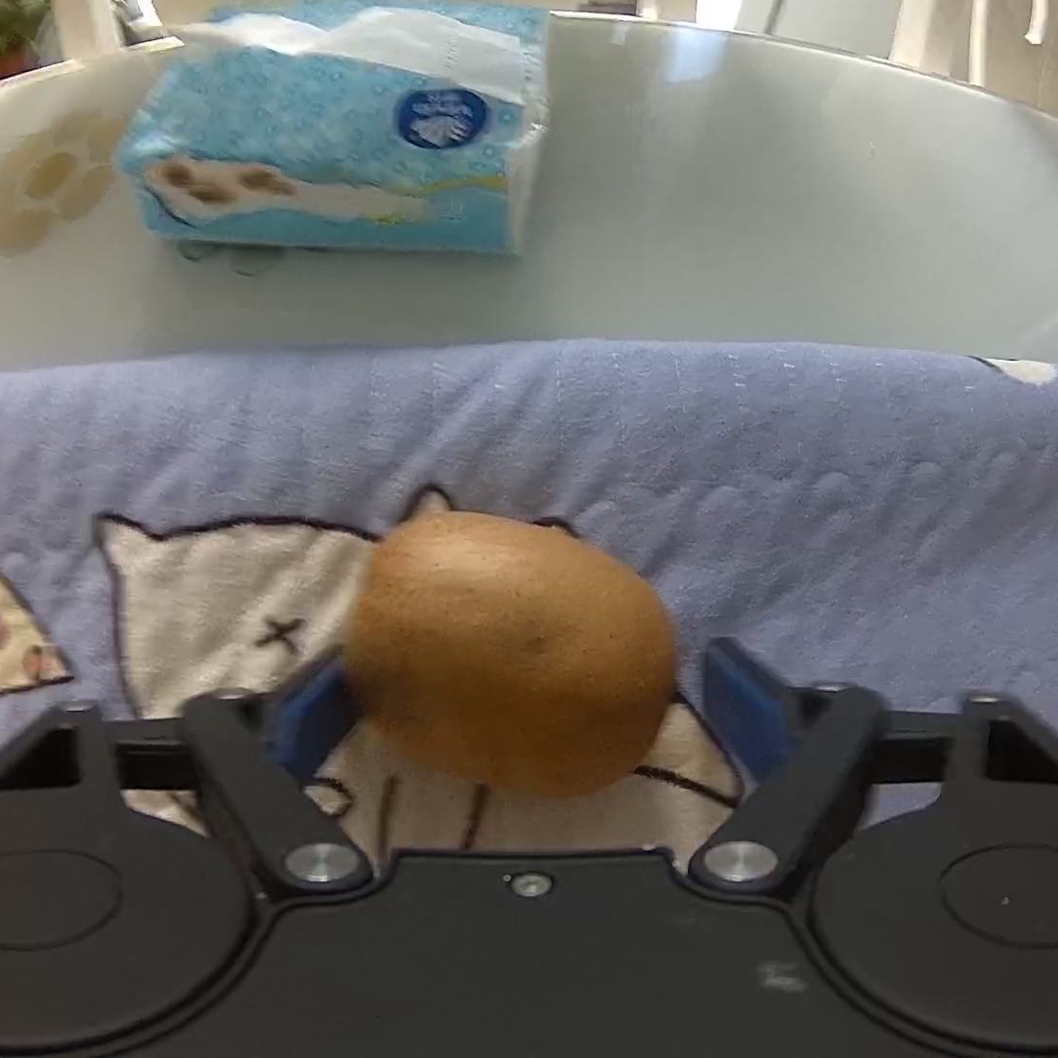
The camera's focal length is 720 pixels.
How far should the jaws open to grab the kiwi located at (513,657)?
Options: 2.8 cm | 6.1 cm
6.1 cm
